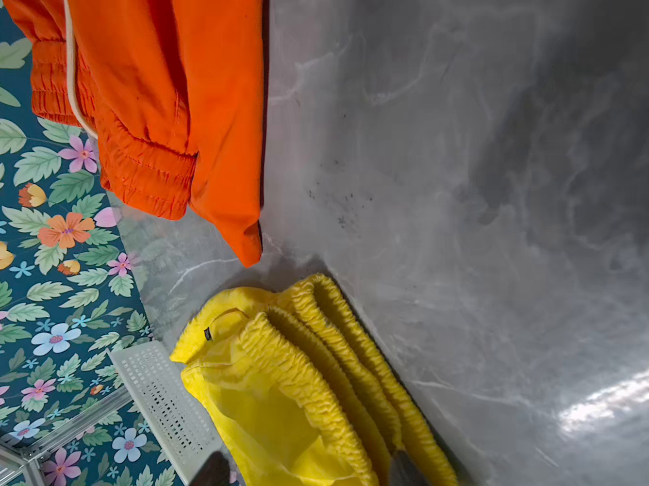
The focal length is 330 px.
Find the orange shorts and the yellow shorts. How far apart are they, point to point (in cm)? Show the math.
Orange shorts: at (160, 101), depth ≈ 18.5 cm
Yellow shorts: at (297, 428), depth ≈ 17.8 cm
Offset across the image ≈ 18.9 cm
Depth offset = 18.5 - 17.8 = 0.7 cm
Distance = sqrt(offset across the image^2 + depth offset^2) = sqrt(18.9^2 + 0.7^2) = 18.9 cm
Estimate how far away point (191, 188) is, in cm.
23.3
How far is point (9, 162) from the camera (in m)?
0.45
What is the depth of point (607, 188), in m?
0.09
